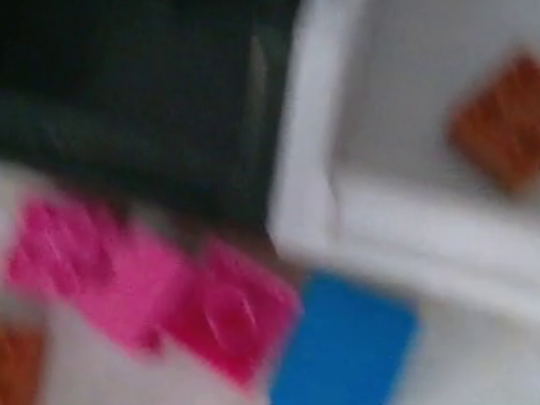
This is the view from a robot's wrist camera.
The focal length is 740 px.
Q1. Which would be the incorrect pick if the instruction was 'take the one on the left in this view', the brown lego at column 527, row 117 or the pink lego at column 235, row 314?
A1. the brown lego

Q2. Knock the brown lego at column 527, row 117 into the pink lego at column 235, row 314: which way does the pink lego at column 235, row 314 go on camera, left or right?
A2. left

